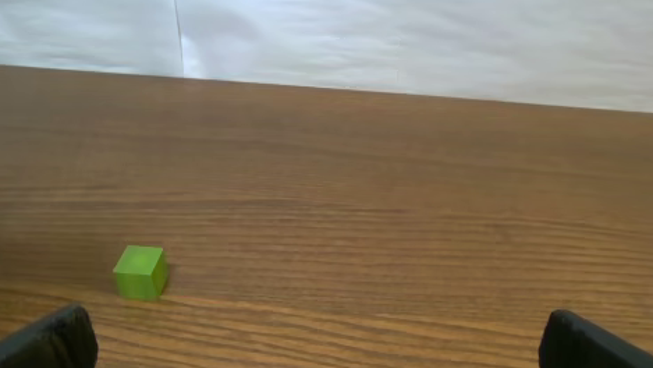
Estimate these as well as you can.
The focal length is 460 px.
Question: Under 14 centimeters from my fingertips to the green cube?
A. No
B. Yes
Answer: A. No

